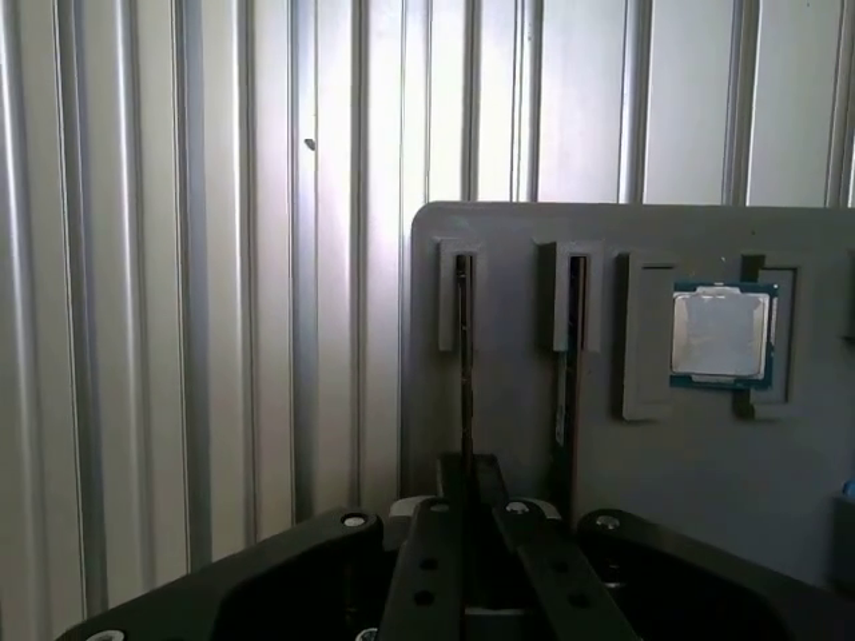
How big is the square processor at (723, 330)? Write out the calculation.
True span ≈ 3.6 cm
Opposite edges: (721, 387), (725, 283)
Span in pixels = √((725 - 721)² + (387 - 283)²) = 104 px
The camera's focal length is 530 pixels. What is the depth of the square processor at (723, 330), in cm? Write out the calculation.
Distance = focal length × true span / span in pixels = 530 × 3.6 / 104 = 18.3 cm
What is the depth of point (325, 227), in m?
0.19
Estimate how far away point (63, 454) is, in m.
0.19
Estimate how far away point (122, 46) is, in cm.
18.1
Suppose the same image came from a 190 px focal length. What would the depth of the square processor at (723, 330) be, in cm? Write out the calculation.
Distance = focal length × true span / span in pixels = 190 × 3.6 / 104 = 6.6 cm
